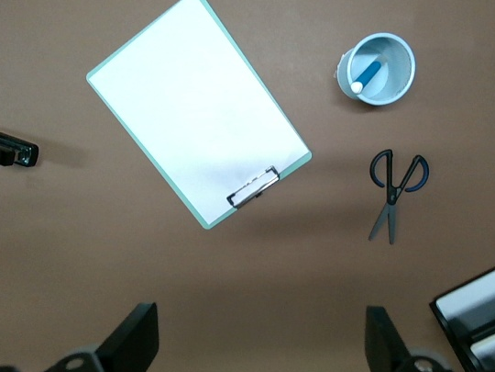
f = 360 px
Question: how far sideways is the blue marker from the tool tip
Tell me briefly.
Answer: About 128mm right.

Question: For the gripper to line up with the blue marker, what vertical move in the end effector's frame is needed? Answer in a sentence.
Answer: Nudge it 176mm up.

